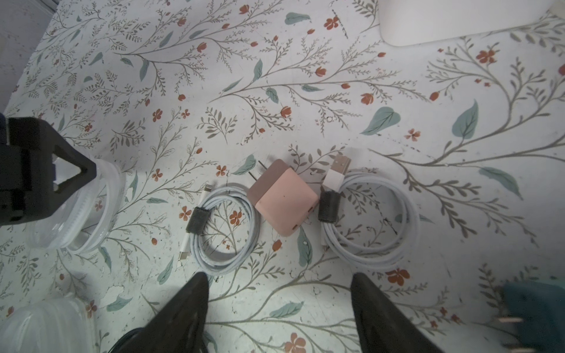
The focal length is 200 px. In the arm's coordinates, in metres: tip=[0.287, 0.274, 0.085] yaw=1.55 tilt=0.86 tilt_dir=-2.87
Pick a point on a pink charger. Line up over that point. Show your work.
Pink charger: at (281, 196)
Where the gripper would land: (308, 272)
Error right in the picture ≈ -0.014 m
Error up in the picture ≈ 0.053 m
Picture right, in the arm's axes = (cos(yaw), sin(yaw)) = (cos(1.55), sin(1.55)) = (0.021, 1.000)
Picture up, in the arm's axes = (-sin(yaw), cos(yaw)) = (-1.000, 0.021)
Move = error right × picture right + error up × picture up = -0.014 × (0.021, 1.000) + 0.053 × (-1.000, 0.021) = (-0.053, -0.013) m
New position = tip + move = (0.287, 0.274) + (-0.053, -0.013) = (0.234, 0.261) m
Distance to move = √((-0.053)² + (-0.013)²) = 0.055 m
Lined up to begin with (within 0.02 m)? 0.055 ≥ 0.02, so no
